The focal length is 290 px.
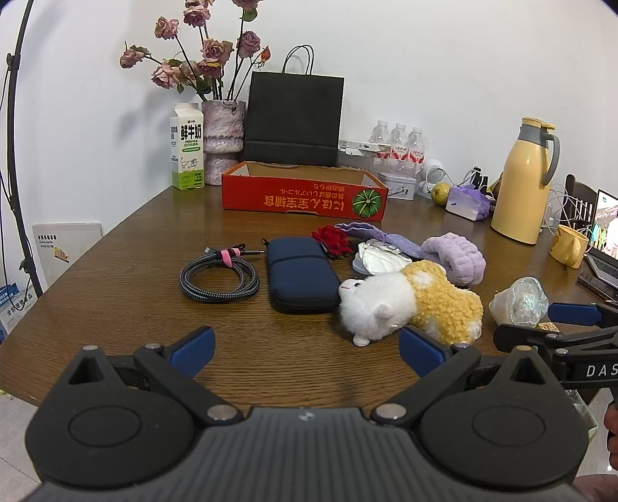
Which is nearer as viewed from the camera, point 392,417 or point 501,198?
point 392,417

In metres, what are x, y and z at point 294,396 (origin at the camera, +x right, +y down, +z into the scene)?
(-0.009, 0.099, 0.188)

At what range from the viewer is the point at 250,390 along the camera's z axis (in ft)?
0.620

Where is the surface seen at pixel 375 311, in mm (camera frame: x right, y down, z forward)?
(55, 43, 224)

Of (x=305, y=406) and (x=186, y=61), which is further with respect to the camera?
(x=186, y=61)

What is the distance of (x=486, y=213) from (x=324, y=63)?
656 mm

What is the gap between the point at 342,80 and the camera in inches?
25.84

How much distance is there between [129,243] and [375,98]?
798 mm

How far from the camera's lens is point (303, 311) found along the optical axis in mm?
272

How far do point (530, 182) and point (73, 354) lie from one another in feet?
2.775

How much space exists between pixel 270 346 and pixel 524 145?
713 millimetres

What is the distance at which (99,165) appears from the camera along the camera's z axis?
2.545ft

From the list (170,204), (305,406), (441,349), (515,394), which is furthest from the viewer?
(170,204)

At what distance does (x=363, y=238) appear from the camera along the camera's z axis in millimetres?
406

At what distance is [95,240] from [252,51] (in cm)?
86.2

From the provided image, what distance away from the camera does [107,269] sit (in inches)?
12.30

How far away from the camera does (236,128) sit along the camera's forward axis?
2.298 feet

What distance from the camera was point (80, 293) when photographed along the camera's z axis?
259 mm

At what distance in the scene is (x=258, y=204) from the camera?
0.551m

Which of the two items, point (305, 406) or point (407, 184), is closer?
point (305, 406)

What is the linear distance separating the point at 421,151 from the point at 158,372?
944 mm

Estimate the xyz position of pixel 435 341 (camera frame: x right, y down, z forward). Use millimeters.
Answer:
(55, 36, 111)

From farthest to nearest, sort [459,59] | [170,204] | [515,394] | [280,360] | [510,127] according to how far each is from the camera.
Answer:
[510,127], [459,59], [170,204], [280,360], [515,394]
